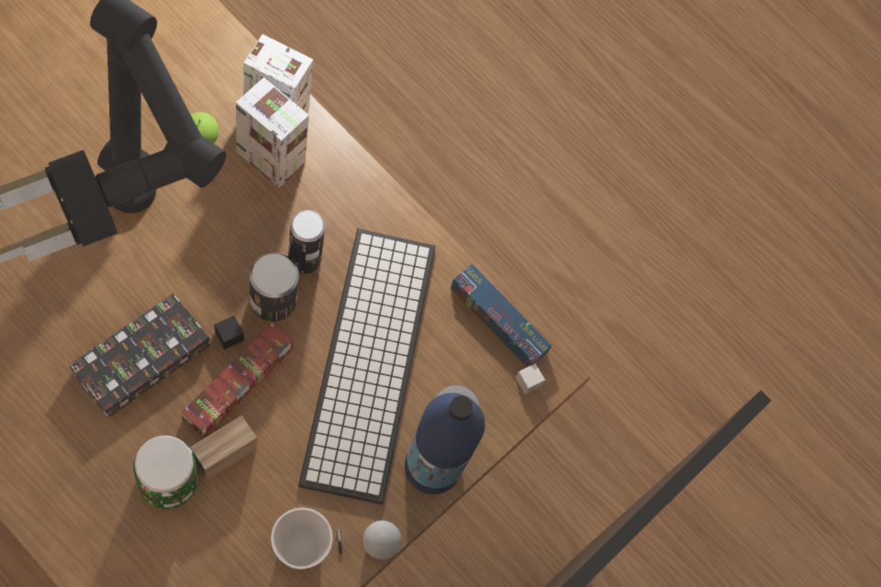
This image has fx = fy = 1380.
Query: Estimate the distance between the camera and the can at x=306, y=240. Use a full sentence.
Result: By my estimate, the can at x=306, y=240 is 7 feet from the camera.
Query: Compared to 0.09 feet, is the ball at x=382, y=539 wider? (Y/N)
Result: Y
